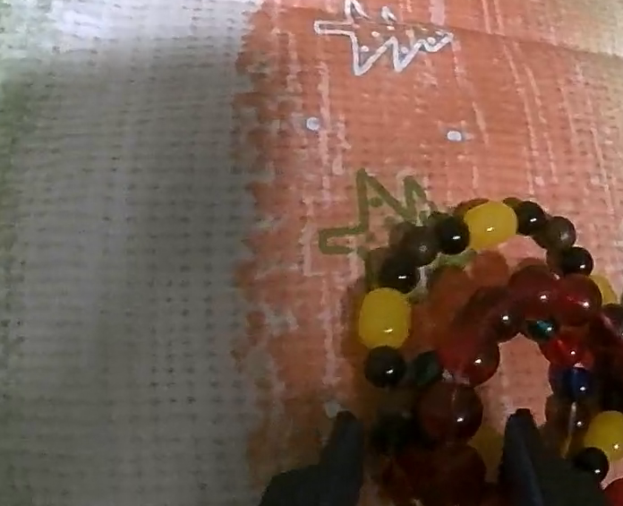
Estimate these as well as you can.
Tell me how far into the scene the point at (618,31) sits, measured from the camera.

about 17.8 cm

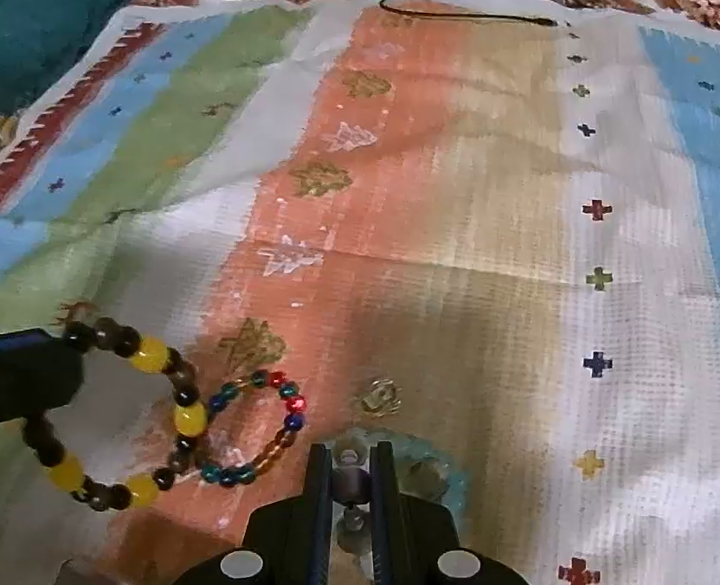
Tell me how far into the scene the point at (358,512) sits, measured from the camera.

about 12.0 cm

